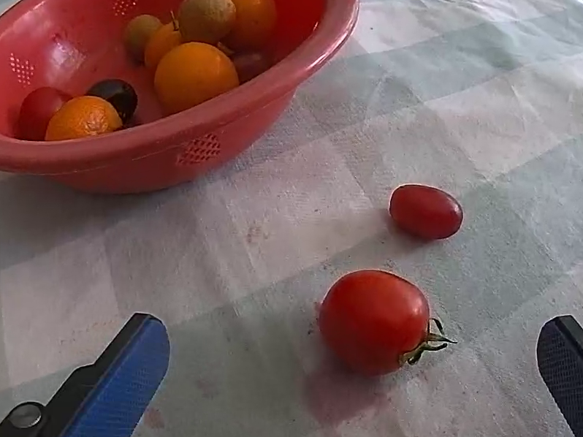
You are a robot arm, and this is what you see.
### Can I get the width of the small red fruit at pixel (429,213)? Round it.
I'd estimate 2 cm.

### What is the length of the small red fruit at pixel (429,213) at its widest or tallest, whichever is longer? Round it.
Looks like 3 cm.

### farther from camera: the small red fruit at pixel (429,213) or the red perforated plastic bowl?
The red perforated plastic bowl lies farther out.

